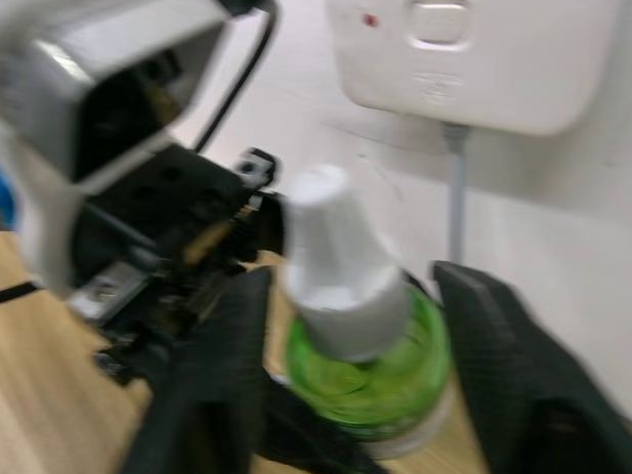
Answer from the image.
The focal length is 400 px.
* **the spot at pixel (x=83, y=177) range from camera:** 3.5 in
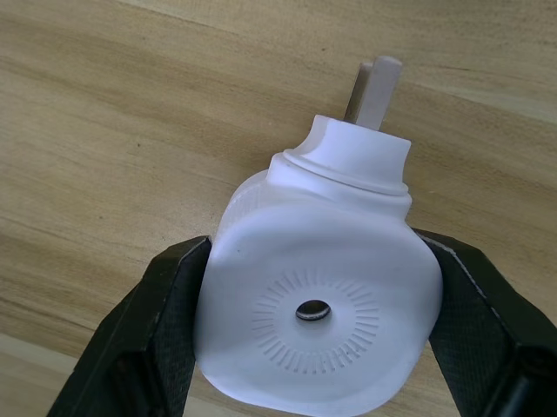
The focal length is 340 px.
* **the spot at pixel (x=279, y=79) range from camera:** 4.6 in
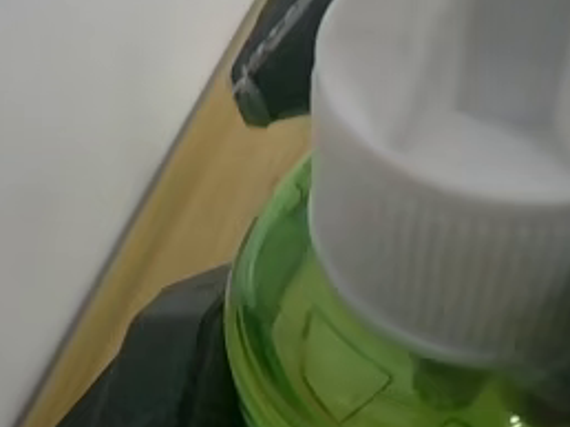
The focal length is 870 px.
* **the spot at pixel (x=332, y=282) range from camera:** 2.6 in
